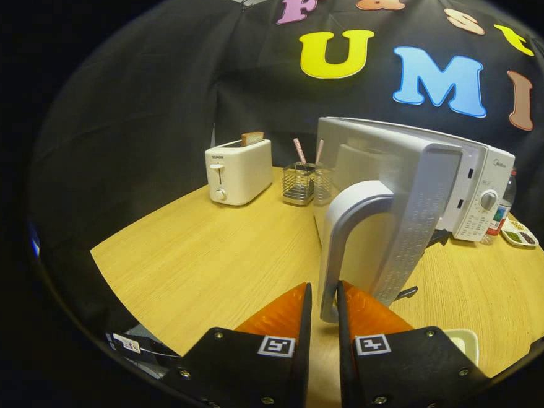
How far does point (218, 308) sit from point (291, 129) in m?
0.767

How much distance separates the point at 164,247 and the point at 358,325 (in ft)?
1.344

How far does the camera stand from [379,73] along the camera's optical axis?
0.501 meters

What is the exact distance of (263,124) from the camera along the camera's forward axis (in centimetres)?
84.4

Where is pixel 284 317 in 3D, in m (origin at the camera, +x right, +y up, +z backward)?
(0.003, -0.070, -0.093)

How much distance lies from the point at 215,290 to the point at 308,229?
0.761 feet

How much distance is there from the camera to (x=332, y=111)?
0.669m

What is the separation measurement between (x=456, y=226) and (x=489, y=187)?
0.124m

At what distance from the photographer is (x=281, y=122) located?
0.801 metres

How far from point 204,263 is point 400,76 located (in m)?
0.837

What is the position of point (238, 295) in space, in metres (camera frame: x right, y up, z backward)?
(-0.057, -0.150, -0.268)

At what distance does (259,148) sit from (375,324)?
21.42 inches

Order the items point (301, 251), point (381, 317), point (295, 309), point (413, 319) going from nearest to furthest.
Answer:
point (381, 317)
point (295, 309)
point (413, 319)
point (301, 251)

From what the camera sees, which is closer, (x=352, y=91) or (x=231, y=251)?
(x=231, y=251)

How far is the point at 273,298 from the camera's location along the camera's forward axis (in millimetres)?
258

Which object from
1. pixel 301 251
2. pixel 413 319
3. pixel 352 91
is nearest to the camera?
pixel 413 319

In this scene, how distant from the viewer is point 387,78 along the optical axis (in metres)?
0.492

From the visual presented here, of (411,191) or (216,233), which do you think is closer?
(411,191)

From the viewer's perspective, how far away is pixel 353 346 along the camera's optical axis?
0.196 feet

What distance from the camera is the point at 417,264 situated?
0.872ft

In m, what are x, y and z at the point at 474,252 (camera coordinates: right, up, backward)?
(0.404, -0.121, -0.245)

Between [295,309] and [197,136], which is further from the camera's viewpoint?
[197,136]

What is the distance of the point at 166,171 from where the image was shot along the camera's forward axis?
83.1 centimetres
